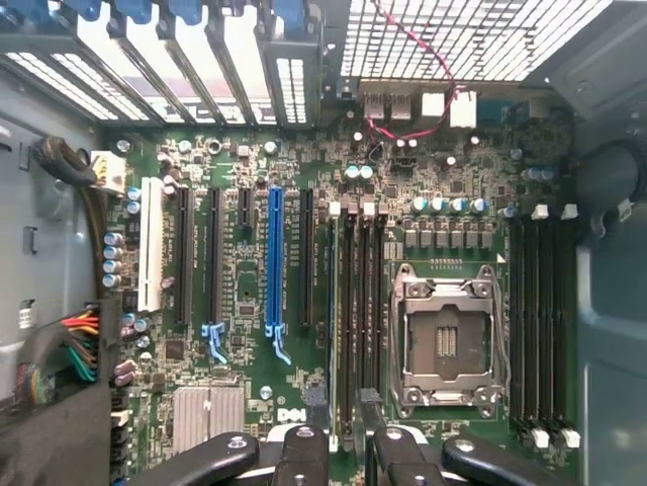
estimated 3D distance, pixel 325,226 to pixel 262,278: 0.055 m
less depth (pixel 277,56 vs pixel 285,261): pixel 277,56
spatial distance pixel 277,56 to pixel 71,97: 0.131 m
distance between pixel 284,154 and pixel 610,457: 0.281 m
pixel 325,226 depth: 0.271 m
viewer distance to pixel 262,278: 0.269 m
